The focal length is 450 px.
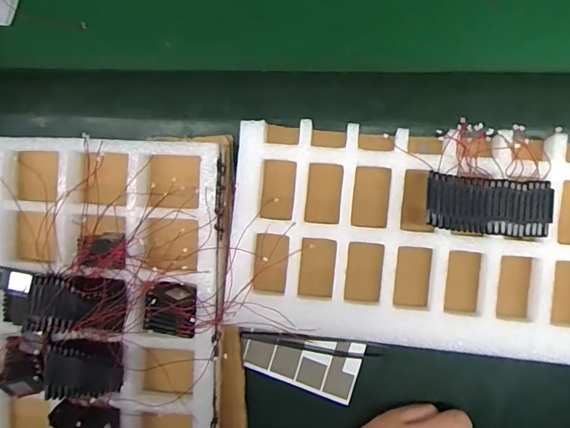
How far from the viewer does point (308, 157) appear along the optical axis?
1.069 ft

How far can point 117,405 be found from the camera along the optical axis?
13.24 inches

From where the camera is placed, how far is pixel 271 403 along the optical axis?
14.08 inches

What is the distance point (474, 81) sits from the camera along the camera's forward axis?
0.329 m

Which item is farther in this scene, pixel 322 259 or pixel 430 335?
pixel 322 259

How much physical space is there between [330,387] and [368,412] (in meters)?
0.034

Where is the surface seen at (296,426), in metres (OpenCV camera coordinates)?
(0.009, 0.167, 0.353)

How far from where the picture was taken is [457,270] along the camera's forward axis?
33.4 centimetres

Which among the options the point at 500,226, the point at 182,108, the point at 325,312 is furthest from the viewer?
the point at 182,108

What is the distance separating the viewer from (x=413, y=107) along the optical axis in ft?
1.128

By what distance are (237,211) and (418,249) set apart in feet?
0.445

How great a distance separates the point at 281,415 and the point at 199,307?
0.370 ft

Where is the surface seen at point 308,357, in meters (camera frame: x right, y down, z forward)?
(0.018, 0.112, 0.350)

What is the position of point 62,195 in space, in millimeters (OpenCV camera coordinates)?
(-168, -14, 340)

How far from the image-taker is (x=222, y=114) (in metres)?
0.358

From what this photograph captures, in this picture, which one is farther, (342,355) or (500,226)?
(342,355)

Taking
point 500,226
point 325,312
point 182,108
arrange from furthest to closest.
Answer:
point 182,108, point 325,312, point 500,226

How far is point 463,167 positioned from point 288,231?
130 mm

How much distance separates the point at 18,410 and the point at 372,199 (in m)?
0.345

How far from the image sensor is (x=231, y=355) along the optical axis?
355mm

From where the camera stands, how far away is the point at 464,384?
0.332m

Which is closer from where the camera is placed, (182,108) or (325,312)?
(325,312)

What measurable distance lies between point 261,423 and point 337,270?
14.2cm
